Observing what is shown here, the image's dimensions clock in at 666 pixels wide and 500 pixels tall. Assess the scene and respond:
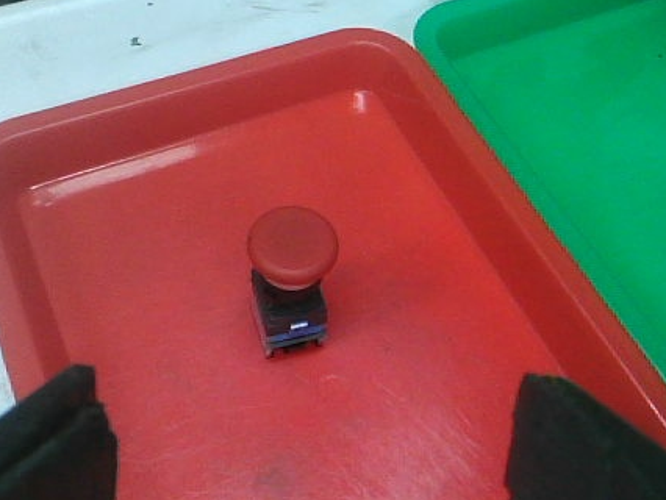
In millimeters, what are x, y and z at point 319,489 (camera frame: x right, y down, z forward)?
(-6, 105, 335)

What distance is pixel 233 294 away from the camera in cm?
38.5

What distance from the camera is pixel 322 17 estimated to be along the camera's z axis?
507 mm

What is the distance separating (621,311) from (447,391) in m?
0.09

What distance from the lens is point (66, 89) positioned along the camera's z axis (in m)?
0.46

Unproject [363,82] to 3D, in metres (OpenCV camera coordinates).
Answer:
(0.018, -0.101, 0.463)

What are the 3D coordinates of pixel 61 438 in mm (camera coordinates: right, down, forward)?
(-32, 22, 90)

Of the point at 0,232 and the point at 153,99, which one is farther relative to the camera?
the point at 153,99

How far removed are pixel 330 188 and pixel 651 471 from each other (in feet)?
1.15

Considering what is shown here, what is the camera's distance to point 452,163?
41.8 cm

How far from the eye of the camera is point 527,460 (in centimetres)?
10.8

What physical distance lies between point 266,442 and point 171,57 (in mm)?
256

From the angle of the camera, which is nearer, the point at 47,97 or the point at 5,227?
the point at 5,227

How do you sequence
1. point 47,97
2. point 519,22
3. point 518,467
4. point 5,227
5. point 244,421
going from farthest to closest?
point 519,22
point 47,97
point 5,227
point 244,421
point 518,467

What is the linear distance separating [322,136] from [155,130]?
3.74 inches

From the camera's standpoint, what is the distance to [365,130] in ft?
1.48

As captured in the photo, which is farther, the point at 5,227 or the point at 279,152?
the point at 279,152

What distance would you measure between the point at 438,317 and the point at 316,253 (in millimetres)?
99

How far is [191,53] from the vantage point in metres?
0.48

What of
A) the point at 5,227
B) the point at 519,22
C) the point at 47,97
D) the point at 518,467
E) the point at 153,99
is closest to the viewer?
the point at 518,467

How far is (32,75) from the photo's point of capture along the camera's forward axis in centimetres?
45.9

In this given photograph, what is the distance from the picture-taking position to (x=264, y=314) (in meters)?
0.34

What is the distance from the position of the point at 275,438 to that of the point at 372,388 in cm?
5.1
